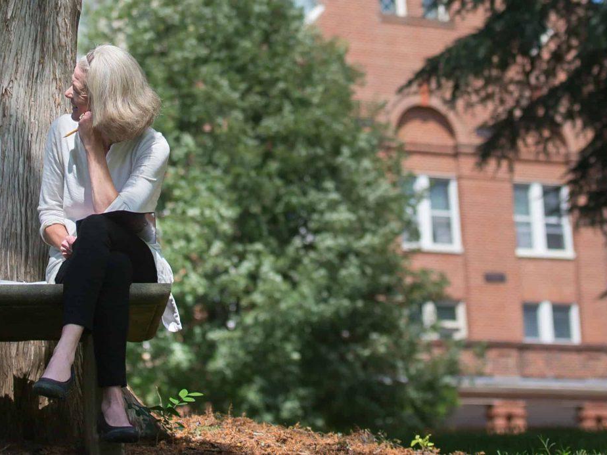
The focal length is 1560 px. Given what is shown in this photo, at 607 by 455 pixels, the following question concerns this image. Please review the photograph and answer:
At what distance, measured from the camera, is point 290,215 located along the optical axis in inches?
915

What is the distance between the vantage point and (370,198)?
23.6m

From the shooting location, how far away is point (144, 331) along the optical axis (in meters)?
5.63

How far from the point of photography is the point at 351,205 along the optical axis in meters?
23.3

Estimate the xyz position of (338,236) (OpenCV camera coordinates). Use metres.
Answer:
(0.50, 0.13, 22.45)

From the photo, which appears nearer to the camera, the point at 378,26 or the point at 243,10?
the point at 243,10

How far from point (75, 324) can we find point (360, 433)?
79.0 inches

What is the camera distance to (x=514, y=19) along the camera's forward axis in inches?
630

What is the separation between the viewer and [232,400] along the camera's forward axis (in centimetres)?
2078

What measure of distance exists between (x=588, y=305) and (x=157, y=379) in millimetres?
16633

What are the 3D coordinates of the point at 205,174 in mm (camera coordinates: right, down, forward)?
(-1378, -737, 21883)

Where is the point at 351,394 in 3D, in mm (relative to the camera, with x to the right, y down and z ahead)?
(672, 2373, 22204)

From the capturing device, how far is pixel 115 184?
5539 mm

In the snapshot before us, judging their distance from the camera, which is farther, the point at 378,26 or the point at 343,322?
the point at 378,26

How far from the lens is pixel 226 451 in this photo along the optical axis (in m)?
5.84

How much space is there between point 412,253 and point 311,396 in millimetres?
4433

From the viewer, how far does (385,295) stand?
23.4m

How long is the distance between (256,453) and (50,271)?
1065 millimetres

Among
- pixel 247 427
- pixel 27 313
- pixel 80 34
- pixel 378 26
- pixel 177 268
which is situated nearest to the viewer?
pixel 27 313

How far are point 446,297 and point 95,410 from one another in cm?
2489

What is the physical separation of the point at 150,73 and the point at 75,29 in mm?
16756

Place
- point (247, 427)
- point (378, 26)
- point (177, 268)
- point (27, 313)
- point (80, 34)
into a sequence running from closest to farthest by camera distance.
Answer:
point (27, 313) → point (247, 427) → point (177, 268) → point (80, 34) → point (378, 26)

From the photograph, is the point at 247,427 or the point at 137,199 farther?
the point at 247,427
